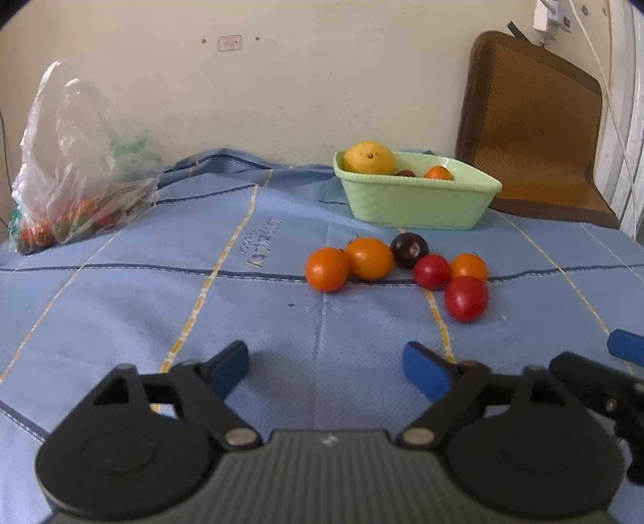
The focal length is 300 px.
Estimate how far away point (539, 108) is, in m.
0.352
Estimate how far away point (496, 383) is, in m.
0.085
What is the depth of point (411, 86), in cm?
36.3
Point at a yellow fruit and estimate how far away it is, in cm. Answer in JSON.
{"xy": [367, 157], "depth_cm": 33.3}
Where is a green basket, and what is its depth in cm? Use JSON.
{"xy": [381, 199], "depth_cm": 26.1}
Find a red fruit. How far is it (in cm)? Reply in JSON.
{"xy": [430, 273], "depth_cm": 19.4}
